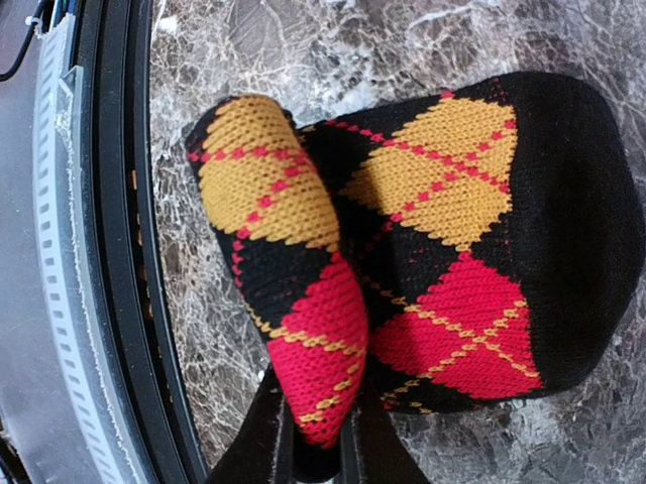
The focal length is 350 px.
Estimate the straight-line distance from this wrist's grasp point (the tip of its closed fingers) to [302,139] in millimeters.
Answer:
57

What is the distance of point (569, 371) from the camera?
0.061 m

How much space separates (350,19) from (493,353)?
98mm

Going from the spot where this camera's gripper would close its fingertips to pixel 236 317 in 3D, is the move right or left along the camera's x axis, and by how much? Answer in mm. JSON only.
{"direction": "left", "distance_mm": 27}

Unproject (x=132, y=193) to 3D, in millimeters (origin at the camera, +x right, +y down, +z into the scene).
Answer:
(-78, -22, 136)

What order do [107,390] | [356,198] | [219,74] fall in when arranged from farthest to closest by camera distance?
[107,390] → [219,74] → [356,198]

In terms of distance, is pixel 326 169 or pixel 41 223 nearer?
pixel 326 169

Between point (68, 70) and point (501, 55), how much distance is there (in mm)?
220

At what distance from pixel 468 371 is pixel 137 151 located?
141mm

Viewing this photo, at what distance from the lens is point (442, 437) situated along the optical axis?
0.087 metres

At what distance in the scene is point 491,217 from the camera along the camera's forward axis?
0.221 feet

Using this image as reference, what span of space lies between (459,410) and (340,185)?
0.066 meters

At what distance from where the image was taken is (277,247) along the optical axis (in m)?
0.062

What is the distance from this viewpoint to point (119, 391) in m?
0.152

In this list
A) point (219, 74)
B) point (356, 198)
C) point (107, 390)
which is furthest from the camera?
point (107, 390)

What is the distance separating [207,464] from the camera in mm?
132

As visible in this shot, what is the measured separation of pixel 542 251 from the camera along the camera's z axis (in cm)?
6.2

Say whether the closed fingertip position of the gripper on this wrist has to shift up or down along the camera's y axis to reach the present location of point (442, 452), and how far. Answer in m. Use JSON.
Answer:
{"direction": "down", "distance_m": 0.034}

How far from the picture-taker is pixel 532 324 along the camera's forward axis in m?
0.064

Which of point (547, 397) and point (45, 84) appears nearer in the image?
point (547, 397)

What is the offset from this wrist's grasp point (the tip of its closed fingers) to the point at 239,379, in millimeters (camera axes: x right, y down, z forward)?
(-27, 19, 36)

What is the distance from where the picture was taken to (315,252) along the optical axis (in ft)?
0.204

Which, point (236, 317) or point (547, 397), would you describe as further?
point (236, 317)

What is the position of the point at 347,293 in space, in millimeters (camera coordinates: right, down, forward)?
(7, 10, 64)

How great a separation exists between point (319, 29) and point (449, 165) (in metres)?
0.060

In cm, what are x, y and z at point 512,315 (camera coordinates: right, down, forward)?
(4.4, 1.6, 6.6)

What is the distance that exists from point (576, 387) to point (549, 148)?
0.065m
